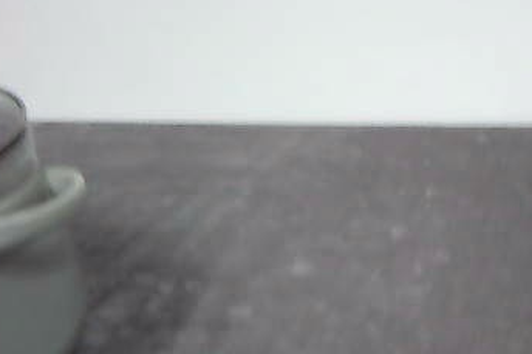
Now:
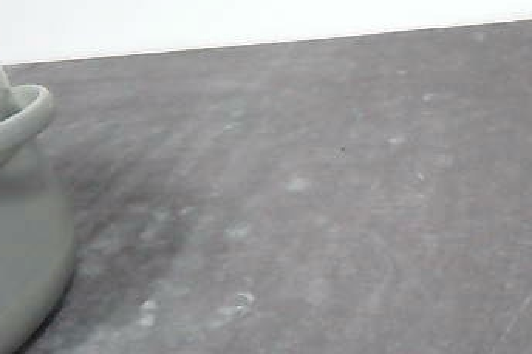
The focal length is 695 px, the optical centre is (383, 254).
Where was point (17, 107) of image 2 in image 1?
[52, 191]
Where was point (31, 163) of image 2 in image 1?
[55, 239]
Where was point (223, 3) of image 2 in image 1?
[241, 84]
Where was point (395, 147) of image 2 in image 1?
[396, 239]
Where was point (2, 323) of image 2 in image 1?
out of view
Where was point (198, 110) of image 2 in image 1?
[209, 185]
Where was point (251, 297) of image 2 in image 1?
out of view
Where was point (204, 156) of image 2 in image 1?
[212, 232]
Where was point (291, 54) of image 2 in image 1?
[301, 138]
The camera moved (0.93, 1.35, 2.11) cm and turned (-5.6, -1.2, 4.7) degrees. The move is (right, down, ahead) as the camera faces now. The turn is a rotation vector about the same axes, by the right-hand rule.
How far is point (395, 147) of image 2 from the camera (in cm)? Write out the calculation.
Same point in image 1: (396, 239)
Lens distortion: small
With the camera's turn undone = (396, 239) rotated by (5.6, 1.2, -4.7) degrees = (407, 169)
Shift in y = 169 − 147 = 22 px
Pixels from centre = 169 − 254 = -85 px
Depth = (focal length × move down − pixels from centre × move ahead) ÷ shift = (695 × 1.35 − (-85) × 2.11) ÷ 22 = (938.25 − (-179.35)) ÷ 22 = 1117.6 ÷ 22 = 50.8 cm
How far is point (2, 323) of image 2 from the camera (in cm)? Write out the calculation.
Same point in image 1: out of view, so can't triangulate
Depth ≈ 31.7 cm
